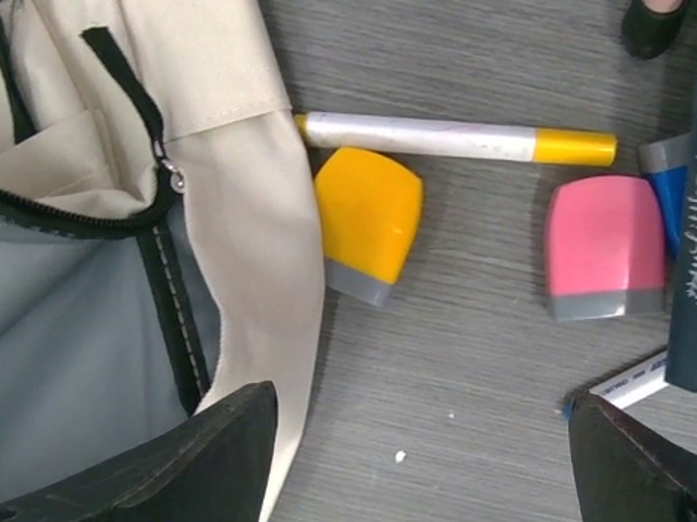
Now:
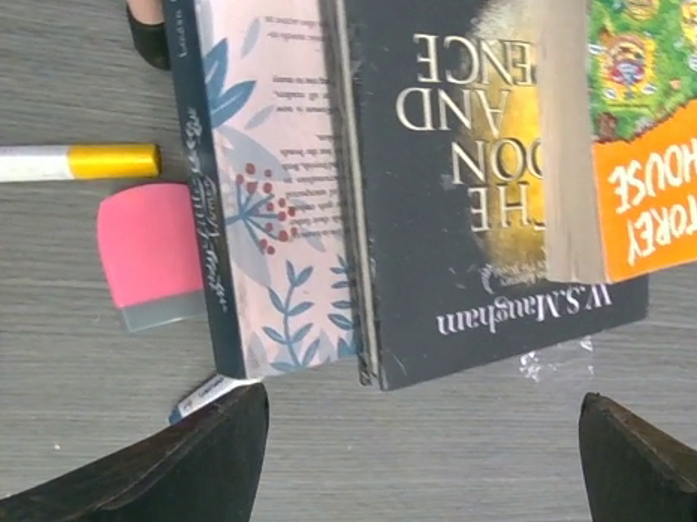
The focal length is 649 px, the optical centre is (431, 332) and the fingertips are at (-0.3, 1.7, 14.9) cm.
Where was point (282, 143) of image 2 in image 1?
out of view
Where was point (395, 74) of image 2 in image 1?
out of view
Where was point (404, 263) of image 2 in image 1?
out of view
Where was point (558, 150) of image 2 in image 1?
out of view
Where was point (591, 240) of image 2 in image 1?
out of view
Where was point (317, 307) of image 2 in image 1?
out of view
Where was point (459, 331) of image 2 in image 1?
out of view
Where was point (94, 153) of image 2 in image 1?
[560, 138]
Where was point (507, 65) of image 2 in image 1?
out of view
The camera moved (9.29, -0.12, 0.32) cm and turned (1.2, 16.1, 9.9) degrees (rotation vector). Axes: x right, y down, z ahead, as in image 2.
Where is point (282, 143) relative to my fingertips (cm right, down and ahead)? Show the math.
In image 1: out of view, so can't triangulate
Depth by eye: about 21.2 cm
Right of the camera = (x - centre x) * depth / focal length = (282 - 431) * 21.2 / 649 = -4.9 cm
Down from the camera = (y - centre y) * depth / focal length = (143 - 332) * 21.2 / 649 = -6.2 cm
From the fingertips = (right, down, depth) - fingertips = (-4.9, -6.2, 21.2) - (-0.3, 1.7, 14.9) = (-4.6, -7.9, 6.3) cm
Between the fingers? no
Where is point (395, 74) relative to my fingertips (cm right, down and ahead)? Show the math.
In image 1: out of view, so can't triangulate
Depth by eye: about 21.4 cm
Right of the camera = (x - centre x) * depth / focal length = (395 - 431) * 21.4 / 649 = -1.2 cm
Down from the camera = (y - centre y) * depth / focal length = (74 - 332) * 21.4 / 649 = -8.5 cm
From the fingertips = (right, down, depth) - fingertips = (-1.2, -8.5, 21.4) - (-0.3, 1.7, 14.9) = (-0.9, -10.2, 6.5) cm
Between the fingers? no
